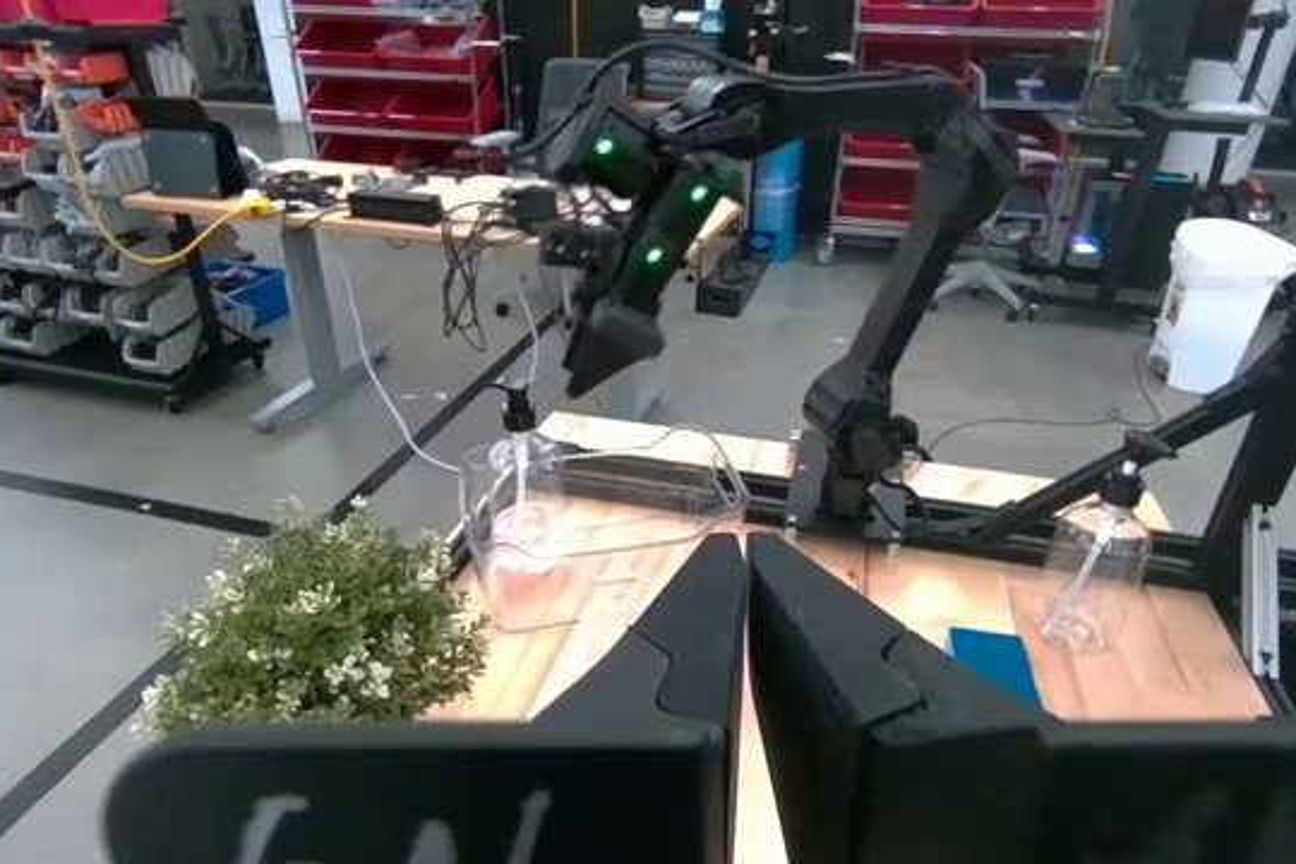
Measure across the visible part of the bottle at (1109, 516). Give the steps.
Real size ≈ 20.3 cm
Opposite edges: (1072, 648), (1134, 431)
Size in pixels = √((1134 - 1072)² + (648 - 431)²) = 226 px
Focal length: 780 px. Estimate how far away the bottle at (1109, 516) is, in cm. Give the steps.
Distance from the camera = focal length × real size / size in pixels = 780 × 20.3 / 226 = 70.1 cm
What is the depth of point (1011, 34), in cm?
371.3
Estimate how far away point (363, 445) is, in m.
2.642
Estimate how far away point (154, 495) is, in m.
2.344
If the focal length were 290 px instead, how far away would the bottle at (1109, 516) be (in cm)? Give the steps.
Distance from the camera = focal length × real size / size in pixels = 290 × 20.3 / 226 = 26.0 cm
